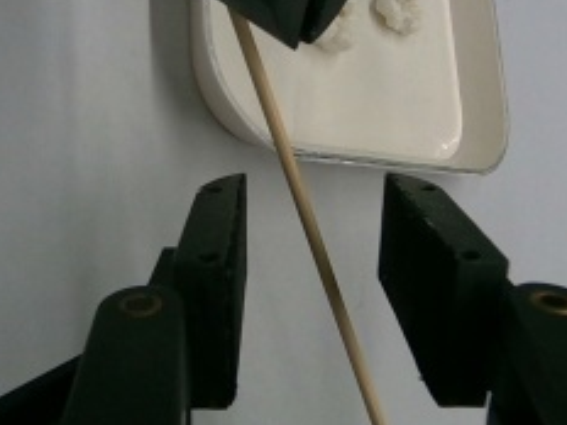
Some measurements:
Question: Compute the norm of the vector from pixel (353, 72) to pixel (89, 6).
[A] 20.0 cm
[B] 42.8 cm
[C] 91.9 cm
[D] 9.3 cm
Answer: D

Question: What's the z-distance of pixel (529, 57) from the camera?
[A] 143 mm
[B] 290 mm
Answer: B

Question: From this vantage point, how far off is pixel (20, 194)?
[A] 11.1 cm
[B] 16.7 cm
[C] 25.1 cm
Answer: A

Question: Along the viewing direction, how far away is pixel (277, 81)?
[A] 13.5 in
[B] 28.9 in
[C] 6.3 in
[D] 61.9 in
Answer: C

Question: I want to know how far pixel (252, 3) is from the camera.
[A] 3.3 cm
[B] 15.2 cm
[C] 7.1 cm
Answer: C

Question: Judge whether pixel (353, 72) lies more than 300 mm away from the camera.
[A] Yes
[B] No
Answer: B

